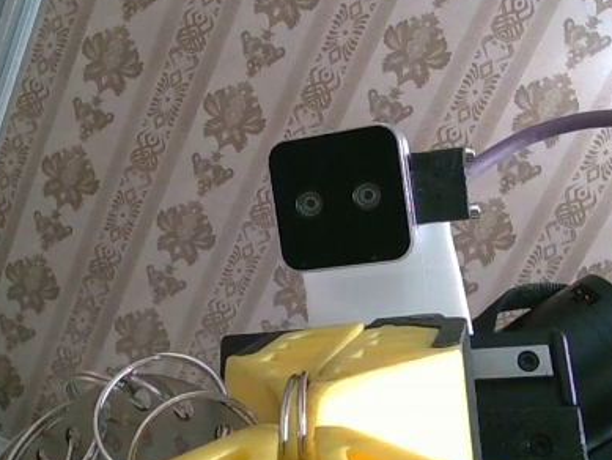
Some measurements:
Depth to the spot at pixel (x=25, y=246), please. approx. 68.4 cm
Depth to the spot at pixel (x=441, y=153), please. approx. 18.9 cm
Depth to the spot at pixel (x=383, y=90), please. approx. 61.5 cm
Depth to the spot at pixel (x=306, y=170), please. approx. 19.0 cm
